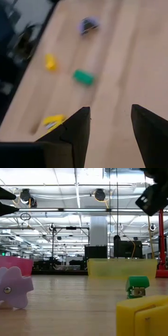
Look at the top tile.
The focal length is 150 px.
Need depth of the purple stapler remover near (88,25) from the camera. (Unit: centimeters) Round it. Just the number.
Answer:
33
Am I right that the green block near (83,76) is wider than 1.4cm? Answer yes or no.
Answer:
Yes.
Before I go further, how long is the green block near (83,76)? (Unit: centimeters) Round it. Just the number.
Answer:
4
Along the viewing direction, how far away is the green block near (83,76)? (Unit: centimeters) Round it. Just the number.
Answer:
28
